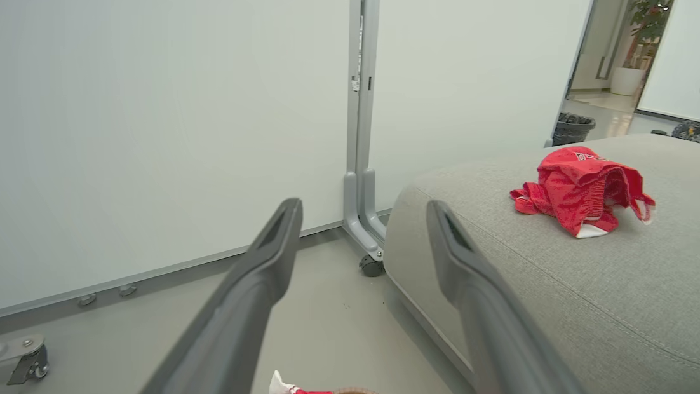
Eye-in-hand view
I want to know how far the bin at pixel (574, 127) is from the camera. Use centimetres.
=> 128.0
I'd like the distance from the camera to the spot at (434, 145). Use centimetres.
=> 101.2
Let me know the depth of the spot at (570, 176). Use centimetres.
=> 42.2
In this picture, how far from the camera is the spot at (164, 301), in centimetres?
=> 75.0
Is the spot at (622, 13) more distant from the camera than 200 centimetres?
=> yes
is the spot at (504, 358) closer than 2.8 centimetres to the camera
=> no
